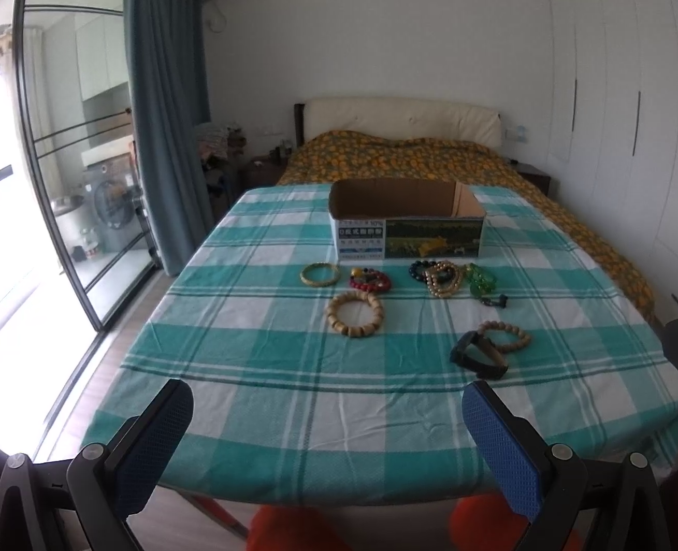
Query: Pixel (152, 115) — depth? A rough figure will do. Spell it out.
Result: One hundred forty-nine centimetres.
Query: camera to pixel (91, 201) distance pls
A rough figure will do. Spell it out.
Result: Two hundred ten centimetres.
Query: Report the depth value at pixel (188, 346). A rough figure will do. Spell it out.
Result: Forty centimetres.
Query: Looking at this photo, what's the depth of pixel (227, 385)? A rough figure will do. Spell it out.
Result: Thirty-five centimetres.
